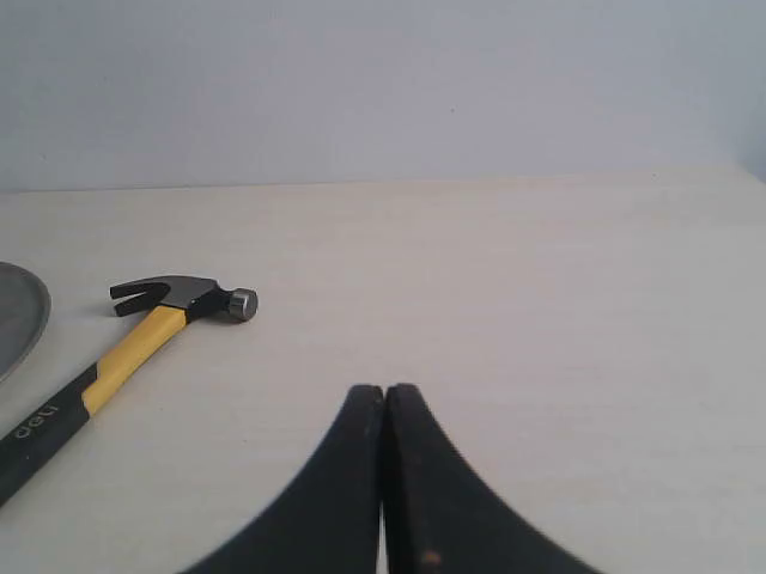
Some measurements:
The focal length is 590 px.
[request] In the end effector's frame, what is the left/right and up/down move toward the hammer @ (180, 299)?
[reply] Left: 14.9 centimeters / down: 11.0 centimeters.
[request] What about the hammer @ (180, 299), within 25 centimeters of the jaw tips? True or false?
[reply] False.
